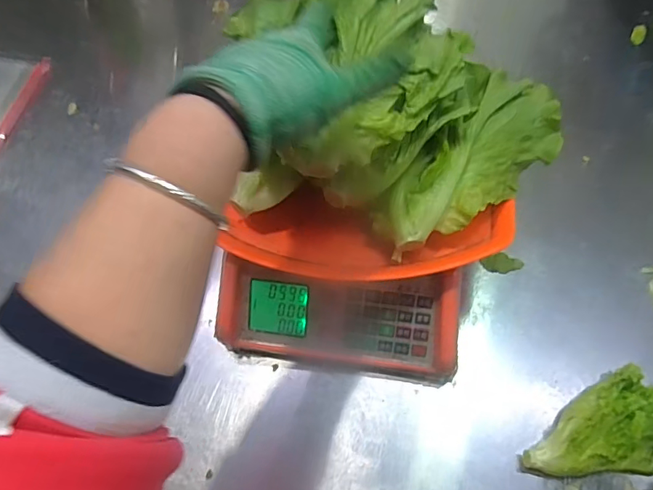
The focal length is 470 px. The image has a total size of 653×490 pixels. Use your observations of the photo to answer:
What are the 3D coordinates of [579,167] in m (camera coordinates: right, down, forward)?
(0.296, -0.089, 0.548)

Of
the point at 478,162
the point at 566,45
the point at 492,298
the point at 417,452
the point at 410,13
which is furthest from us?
the point at 566,45

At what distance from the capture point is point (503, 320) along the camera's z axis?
0.490m

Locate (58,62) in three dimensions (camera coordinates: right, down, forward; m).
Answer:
(-0.476, -0.323, 0.878)

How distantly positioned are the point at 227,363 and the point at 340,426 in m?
0.137

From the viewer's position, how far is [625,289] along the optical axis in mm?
483

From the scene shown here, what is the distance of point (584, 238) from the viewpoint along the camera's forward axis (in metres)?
0.512

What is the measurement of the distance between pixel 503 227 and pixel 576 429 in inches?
7.44

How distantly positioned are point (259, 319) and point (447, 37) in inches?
11.80

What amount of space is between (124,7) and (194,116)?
0.812m

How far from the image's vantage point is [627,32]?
0.635m

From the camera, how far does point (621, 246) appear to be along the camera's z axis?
49.9 centimetres

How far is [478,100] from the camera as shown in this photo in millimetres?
399

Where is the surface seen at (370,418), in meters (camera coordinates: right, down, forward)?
(0.043, 0.169, 0.452)

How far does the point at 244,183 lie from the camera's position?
1.284 feet

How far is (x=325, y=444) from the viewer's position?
1.470 ft

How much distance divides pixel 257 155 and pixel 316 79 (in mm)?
50

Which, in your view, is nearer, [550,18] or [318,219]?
[318,219]

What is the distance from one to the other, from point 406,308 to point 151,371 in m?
0.267

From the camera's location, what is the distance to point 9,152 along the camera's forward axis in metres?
0.677

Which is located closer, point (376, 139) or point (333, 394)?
point (376, 139)

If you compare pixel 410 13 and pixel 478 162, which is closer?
pixel 410 13

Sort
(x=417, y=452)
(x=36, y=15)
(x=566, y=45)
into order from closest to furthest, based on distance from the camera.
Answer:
(x=417, y=452) → (x=566, y=45) → (x=36, y=15)
